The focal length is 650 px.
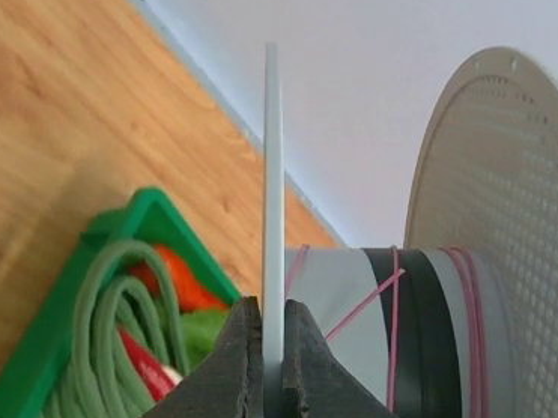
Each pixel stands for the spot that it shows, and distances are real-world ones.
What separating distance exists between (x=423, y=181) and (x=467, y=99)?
0.136 feet

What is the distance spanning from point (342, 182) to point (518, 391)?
688 mm

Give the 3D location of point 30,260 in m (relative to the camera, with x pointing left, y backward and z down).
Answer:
(0.178, -0.464, 0.037)

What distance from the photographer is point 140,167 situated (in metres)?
0.576

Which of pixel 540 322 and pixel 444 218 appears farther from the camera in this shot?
pixel 444 218

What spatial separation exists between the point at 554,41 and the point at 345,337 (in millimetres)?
505

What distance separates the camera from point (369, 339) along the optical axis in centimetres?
16.3

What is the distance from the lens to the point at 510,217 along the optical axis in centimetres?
15.8

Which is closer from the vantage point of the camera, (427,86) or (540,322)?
(540,322)

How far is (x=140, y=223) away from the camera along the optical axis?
47.7 cm

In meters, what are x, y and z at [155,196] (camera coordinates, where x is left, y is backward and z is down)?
(0.094, -0.496, -0.009)

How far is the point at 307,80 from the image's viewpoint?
0.676 meters

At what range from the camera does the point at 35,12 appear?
0.492 metres

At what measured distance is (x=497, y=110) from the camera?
0.168m

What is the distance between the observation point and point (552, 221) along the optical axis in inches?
5.42

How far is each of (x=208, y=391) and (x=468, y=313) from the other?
0.307 feet

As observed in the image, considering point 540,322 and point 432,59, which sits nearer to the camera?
point 540,322

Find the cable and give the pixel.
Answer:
[394,322]
